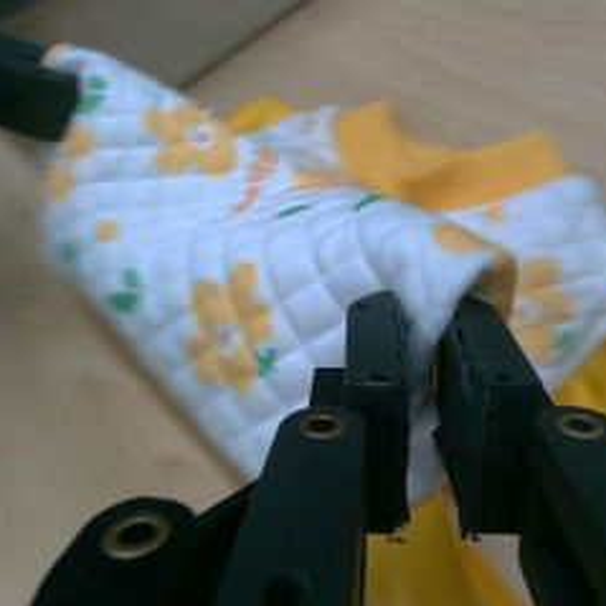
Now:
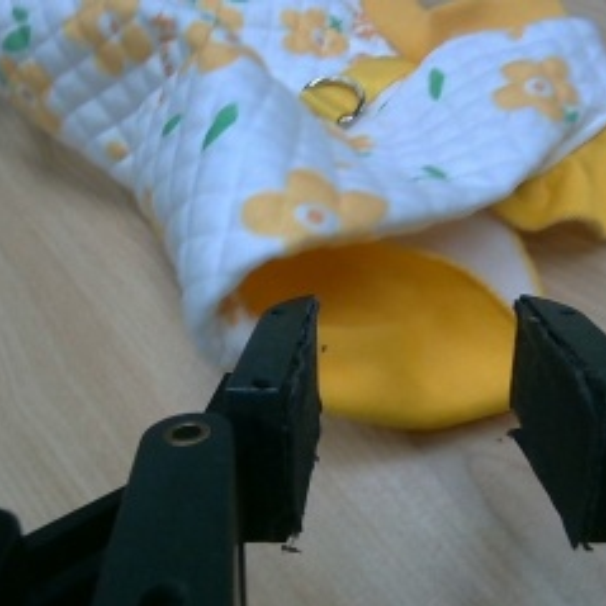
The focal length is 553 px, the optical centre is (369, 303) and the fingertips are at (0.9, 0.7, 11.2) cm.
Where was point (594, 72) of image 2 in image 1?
[595, 256]
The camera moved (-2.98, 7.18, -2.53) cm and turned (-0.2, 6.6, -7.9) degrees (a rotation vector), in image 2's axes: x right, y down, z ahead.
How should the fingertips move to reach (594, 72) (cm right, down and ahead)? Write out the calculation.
Same point in image 1: (595, 256)
Lens distortion: small
Without the rotation = (595, 256) rotated by (0.2, -6.6, 7.9) degrees = (528, 282)
Disparity in y = 282 - 72 = 210 px
Pixels from centre = 282 - 303 = -21 px
Depth = (focal length · move down - pixels from centre · move ahead) / disparity = (553 · 7.18 - (-21) · (-2.53)) / 210 = (3970.54 - 53.13) / 210 = 3917.41 / 210 = 18.7 cm
Right of the camera = (x - centre x) · depth / focal length = (594 - 369) · 18.7 / 553 = 7.6 cm
Down from the camera = (y - centre y) · depth / focal length = (72 - 303) · 18.7 / 553 = -7.8 cm
Offset = (right, down, depth) - fingertips = (7.6, -7.8, 18.7) - (0.9, 0.7, 11.2) = (6.7, -8.5, 7.5) cm
Between the fingers? no
